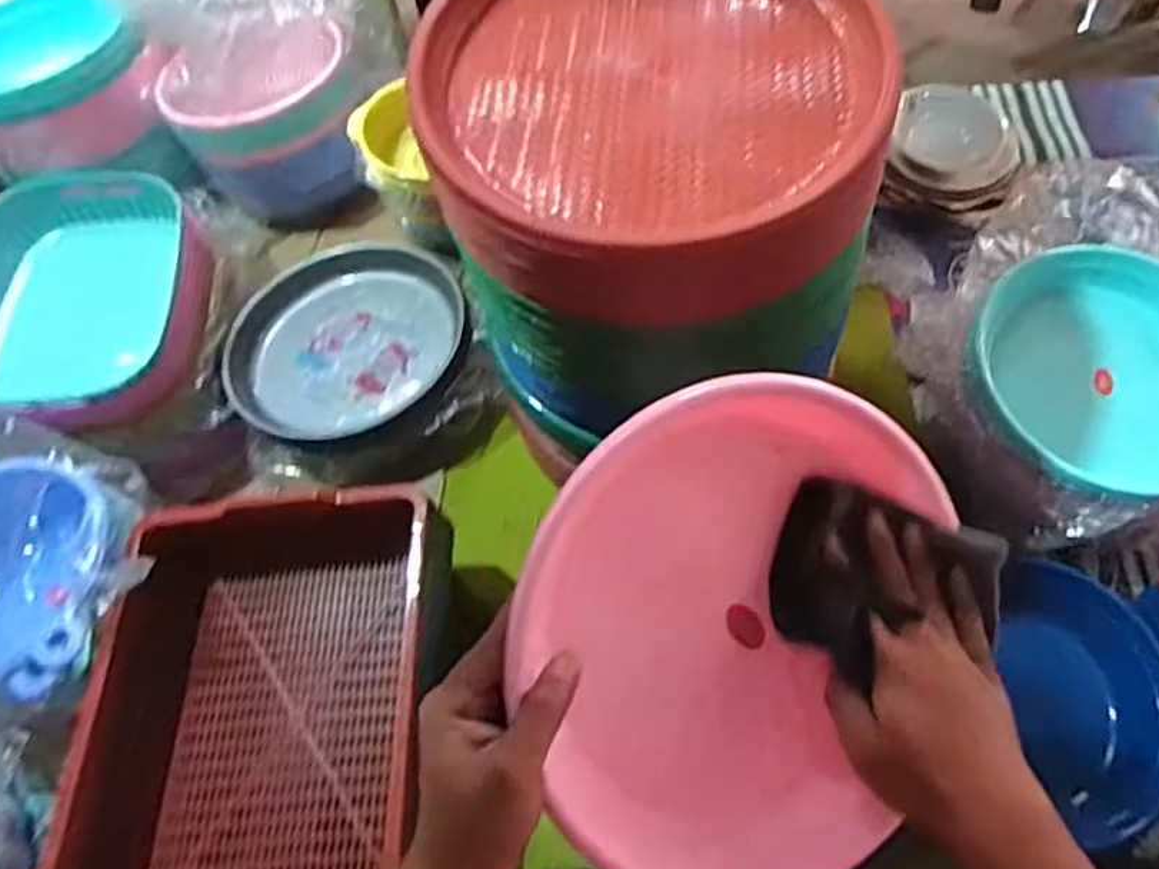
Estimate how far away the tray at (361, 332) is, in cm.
102.3
